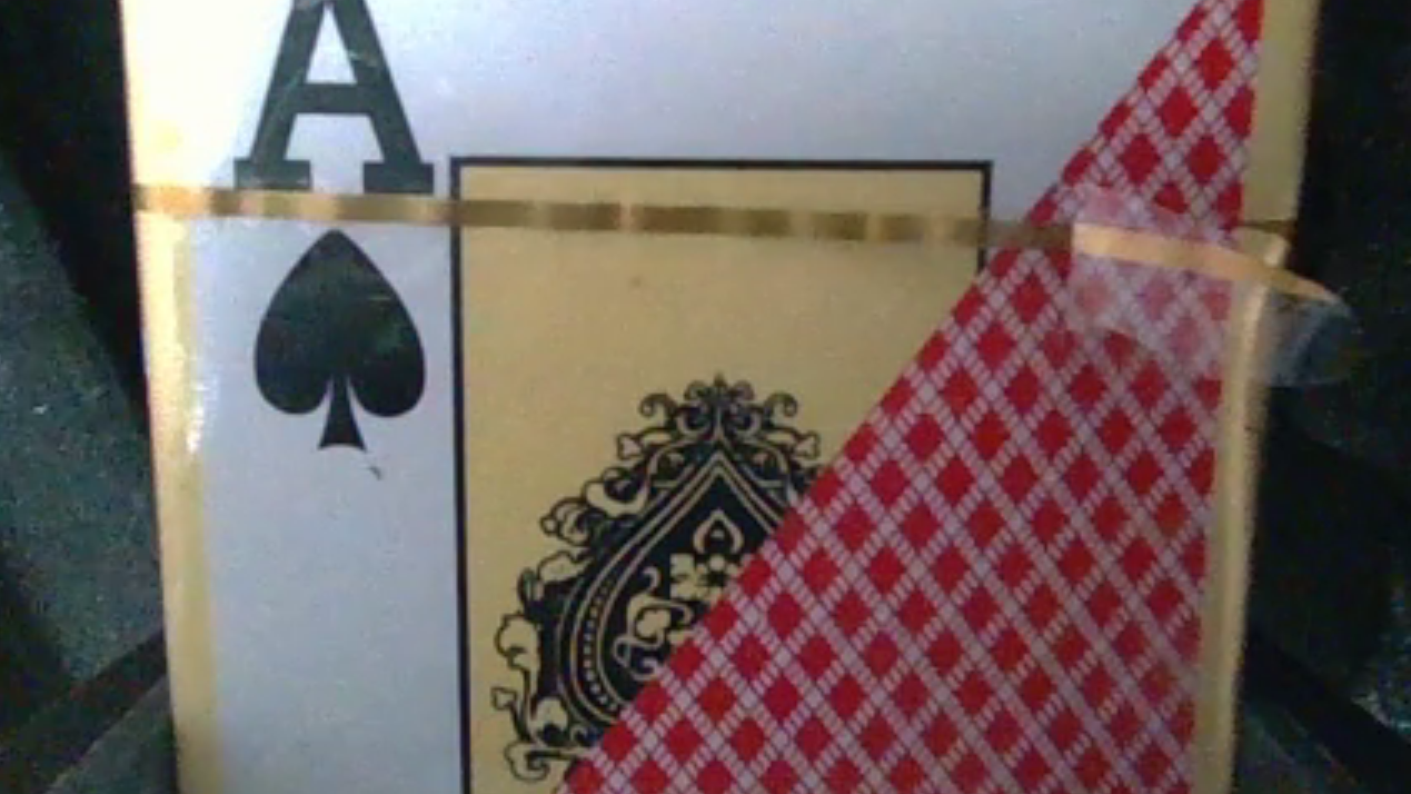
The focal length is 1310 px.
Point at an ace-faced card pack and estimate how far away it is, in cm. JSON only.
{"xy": [725, 311], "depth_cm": 7.1}
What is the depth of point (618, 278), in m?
0.071
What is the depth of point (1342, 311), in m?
0.072
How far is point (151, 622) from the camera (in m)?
0.134
